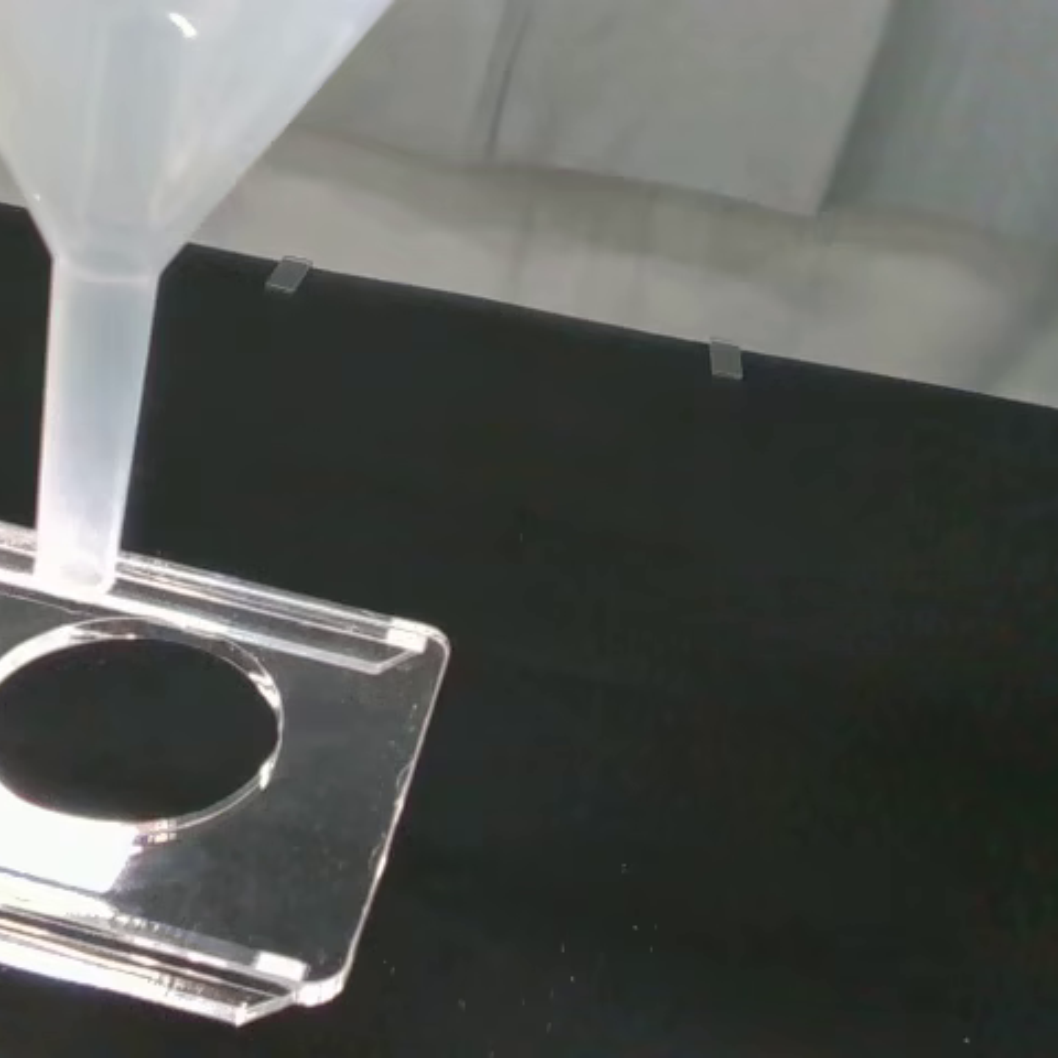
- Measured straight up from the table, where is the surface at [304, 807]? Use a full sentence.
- The surface at [304, 807] is 0.187 m above the table.
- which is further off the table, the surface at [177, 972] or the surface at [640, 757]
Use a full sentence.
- The one that's higher is the surface at [177, 972].
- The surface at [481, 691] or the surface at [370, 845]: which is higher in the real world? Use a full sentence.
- The one that's higher is the surface at [370, 845].
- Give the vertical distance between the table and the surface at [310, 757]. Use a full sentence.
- Relative to the table, the height of the surface at [310, 757] is 0.186 m.
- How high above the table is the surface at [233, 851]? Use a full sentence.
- Relative to the table, the height of the surface at [233, 851] is 0.186 m.
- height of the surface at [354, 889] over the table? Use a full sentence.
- The surface at [354, 889] is 0.187 m above the table.
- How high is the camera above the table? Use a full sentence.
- The lens's height over the table is 0.328 m.
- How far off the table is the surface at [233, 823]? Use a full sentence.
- The surface at [233, 823] is 0.186 m above the table.
